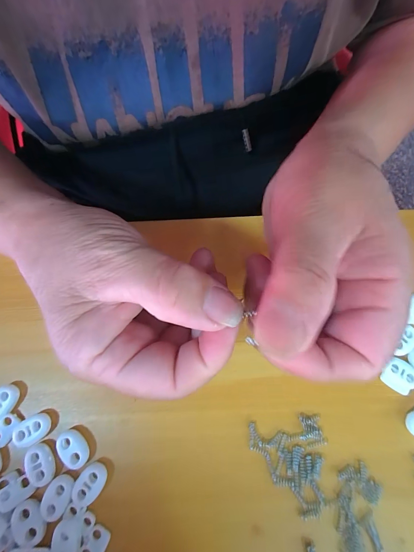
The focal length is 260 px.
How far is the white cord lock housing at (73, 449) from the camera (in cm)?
15.9
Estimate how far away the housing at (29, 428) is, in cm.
16.3
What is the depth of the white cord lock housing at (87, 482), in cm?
15.5
